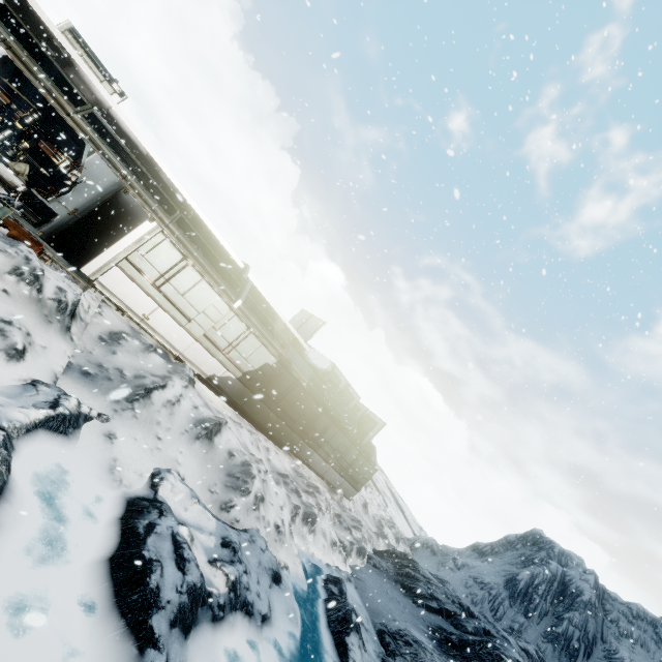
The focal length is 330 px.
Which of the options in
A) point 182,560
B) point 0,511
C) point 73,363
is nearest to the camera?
point 0,511

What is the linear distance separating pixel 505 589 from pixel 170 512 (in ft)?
102

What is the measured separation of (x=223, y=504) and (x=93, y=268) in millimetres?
8142

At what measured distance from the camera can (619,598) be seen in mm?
26719

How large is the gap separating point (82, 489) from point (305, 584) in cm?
687

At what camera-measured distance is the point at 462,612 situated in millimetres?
15641

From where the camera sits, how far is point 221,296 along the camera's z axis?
1252 cm

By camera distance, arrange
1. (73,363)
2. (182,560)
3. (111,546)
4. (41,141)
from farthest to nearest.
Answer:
(41,141), (73,363), (182,560), (111,546)

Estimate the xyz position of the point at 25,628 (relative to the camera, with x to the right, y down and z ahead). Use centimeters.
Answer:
(-318, 310, 345)

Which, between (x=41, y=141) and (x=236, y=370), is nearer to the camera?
(x=236, y=370)

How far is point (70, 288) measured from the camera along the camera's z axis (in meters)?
8.30

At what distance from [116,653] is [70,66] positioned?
14.8 metres

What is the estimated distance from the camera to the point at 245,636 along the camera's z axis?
18.7ft

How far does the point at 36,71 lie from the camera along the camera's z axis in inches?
344

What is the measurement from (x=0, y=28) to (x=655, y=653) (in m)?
46.5

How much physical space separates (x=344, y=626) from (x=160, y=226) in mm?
12696

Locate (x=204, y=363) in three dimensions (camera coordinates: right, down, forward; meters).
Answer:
(-4.97, 1.28, 12.98)

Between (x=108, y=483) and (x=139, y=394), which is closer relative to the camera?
(x=108, y=483)

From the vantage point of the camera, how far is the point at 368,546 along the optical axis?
17.0 meters

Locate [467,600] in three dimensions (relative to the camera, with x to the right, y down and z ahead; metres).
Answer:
(10.37, 20.54, 25.23)

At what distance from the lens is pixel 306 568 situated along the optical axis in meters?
11.0

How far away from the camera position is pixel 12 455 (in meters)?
4.59

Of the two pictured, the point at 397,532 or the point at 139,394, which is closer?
the point at 139,394
